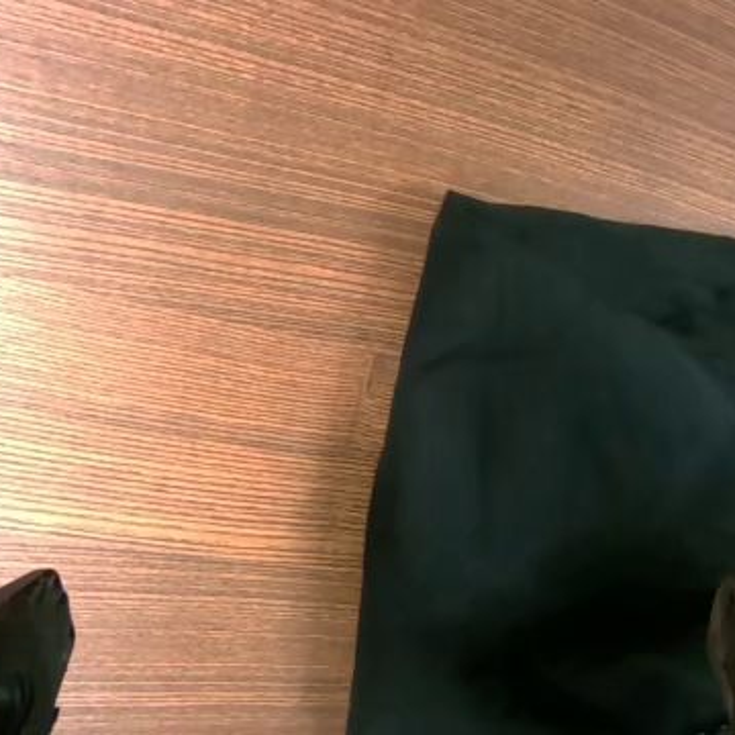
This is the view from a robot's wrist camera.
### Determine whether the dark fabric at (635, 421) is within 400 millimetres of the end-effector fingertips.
Yes

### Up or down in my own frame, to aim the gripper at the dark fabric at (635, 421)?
Down

